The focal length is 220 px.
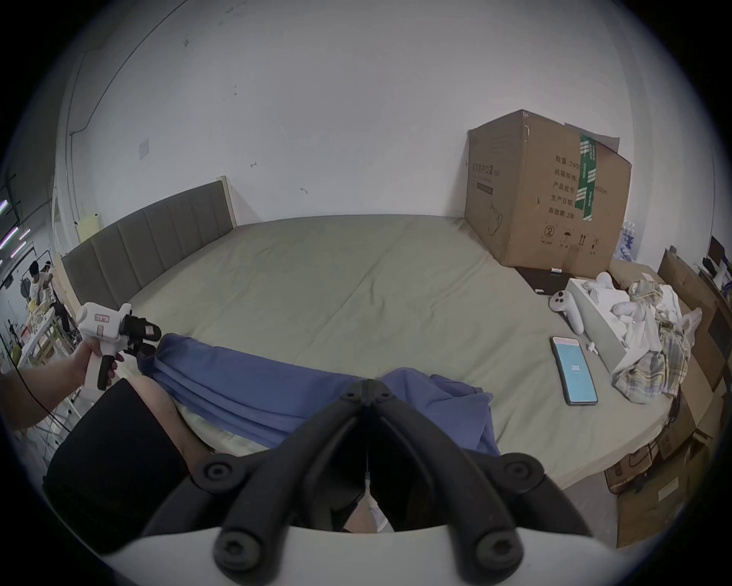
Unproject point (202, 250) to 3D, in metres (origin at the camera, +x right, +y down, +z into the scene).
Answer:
(-0.916, -0.240, 0.975)

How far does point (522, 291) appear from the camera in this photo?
0.49 meters

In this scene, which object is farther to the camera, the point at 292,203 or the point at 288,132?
the point at 292,203

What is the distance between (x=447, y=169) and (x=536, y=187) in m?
0.65

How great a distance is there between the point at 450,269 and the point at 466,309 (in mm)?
184

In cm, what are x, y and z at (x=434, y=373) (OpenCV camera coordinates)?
(10.9, 12.8, 32.0)

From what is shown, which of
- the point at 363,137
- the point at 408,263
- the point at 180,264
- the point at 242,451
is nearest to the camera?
the point at 242,451

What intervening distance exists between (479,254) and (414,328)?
0.46m

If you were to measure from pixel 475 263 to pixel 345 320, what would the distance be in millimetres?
458

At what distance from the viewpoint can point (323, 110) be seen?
2.953ft

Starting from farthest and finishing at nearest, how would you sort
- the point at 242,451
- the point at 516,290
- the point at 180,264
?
the point at 180,264
the point at 516,290
the point at 242,451

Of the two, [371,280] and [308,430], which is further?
[371,280]

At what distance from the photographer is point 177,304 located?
1.738 feet

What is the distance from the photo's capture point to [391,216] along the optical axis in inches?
44.68

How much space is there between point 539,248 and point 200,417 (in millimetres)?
959

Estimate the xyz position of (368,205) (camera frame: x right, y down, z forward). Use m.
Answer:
(0.018, -0.505, 1.181)

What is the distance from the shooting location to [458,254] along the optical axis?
68.1 cm

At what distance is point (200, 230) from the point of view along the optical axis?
3.359ft

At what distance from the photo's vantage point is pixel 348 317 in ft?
1.46

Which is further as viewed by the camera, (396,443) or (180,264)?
(180,264)

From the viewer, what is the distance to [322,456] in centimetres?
5.6

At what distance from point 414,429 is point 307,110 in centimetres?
140.6

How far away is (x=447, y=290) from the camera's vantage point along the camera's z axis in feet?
1.67
